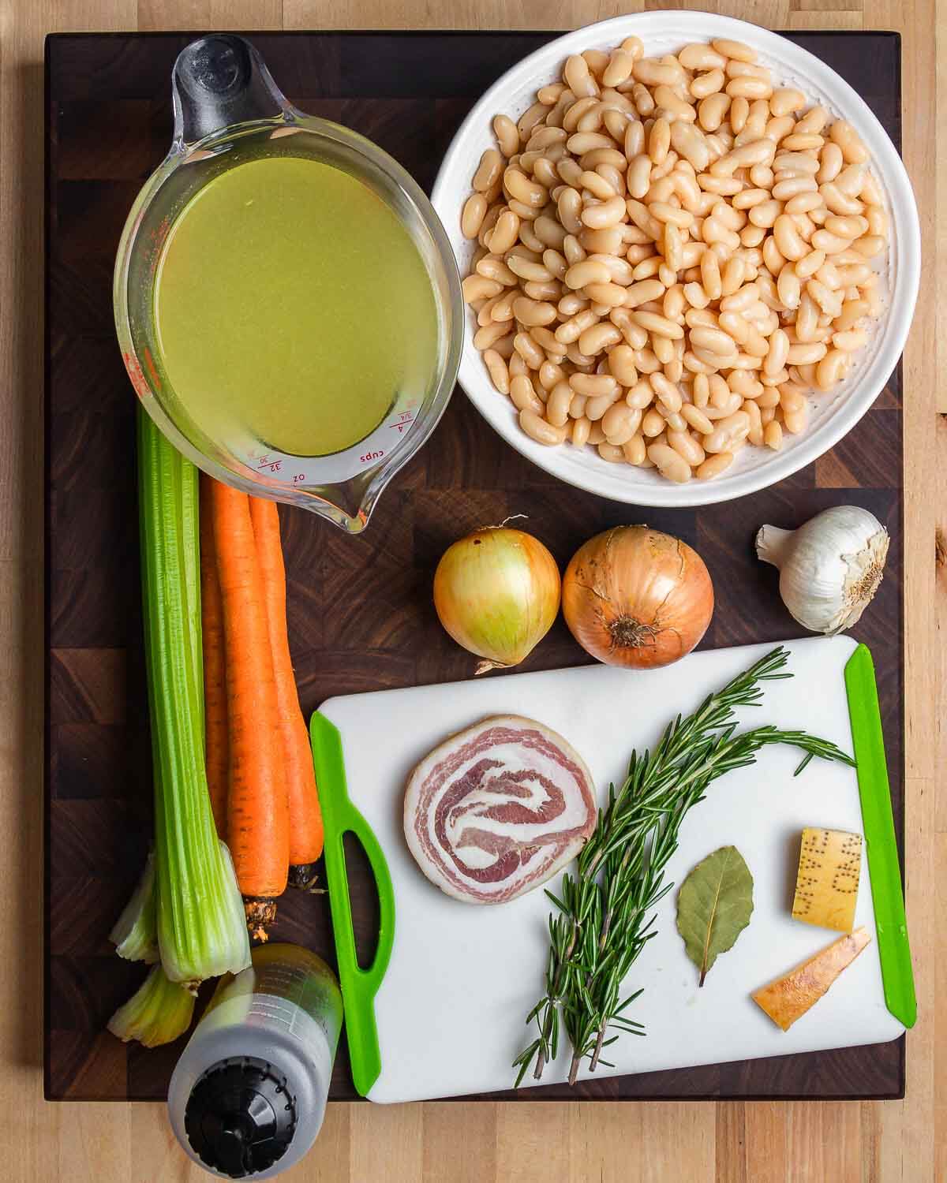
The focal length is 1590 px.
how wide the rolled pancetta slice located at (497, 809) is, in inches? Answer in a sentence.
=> A gripper closing on the rolled pancetta slice located at (497, 809) needs an opening of about 3.8 inches.
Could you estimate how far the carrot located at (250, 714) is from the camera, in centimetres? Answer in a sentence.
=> The carrot located at (250, 714) lies at roughly 75.4 centimetres from the camera.
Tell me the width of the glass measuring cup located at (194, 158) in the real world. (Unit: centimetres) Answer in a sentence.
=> The physical width of the glass measuring cup located at (194, 158) comes out to 14.6 centimetres.
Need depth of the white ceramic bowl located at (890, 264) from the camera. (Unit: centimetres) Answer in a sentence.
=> The white ceramic bowl located at (890, 264) lies at roughly 72.8 centimetres from the camera.
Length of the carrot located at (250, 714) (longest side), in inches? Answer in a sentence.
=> Lengthwise, the carrot located at (250, 714) comes in at around 8.4 inches.
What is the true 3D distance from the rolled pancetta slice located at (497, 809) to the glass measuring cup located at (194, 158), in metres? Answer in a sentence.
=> The vector from the rolled pancetta slice located at (497, 809) to the glass measuring cup located at (194, 158) has a length of 0.343 metres.
